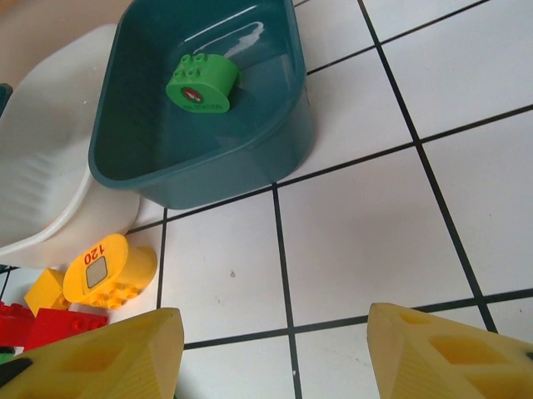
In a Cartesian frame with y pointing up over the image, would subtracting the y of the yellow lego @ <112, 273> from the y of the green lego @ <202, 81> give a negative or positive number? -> positive
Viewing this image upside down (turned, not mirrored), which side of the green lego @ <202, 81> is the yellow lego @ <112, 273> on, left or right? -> right
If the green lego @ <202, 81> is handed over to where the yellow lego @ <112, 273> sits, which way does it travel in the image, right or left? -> left
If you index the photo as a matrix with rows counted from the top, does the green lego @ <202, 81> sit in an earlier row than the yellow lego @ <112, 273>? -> yes
